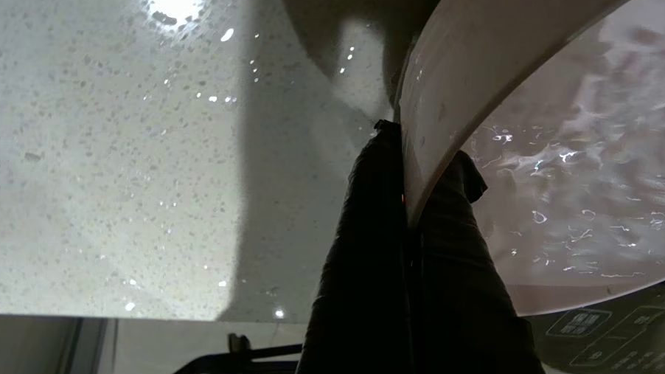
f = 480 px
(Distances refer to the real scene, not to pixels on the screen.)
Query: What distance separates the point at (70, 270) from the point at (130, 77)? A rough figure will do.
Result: 16 cm.
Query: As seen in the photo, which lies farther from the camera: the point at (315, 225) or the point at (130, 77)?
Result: The point at (315, 225).
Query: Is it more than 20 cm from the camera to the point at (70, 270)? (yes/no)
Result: Yes.
